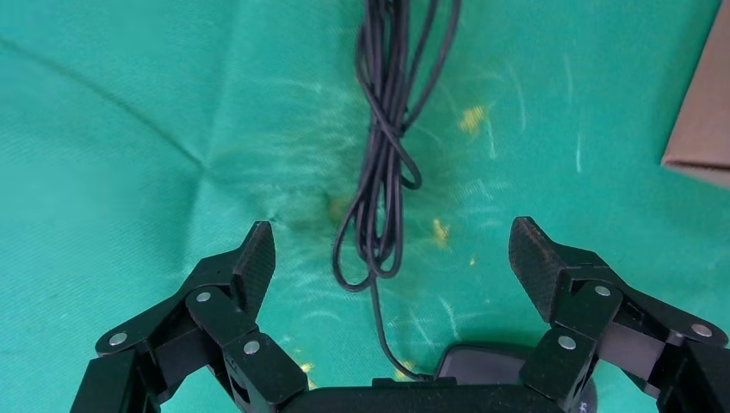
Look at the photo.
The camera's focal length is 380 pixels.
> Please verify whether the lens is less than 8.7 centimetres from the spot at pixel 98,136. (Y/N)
N.
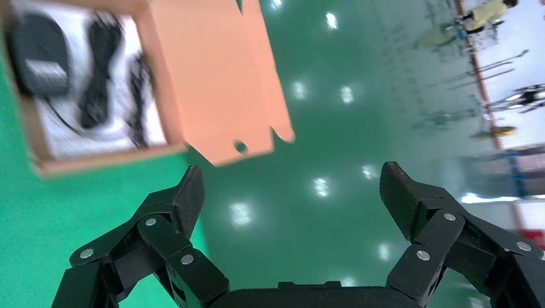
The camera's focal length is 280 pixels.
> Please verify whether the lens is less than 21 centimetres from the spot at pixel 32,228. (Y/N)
N.
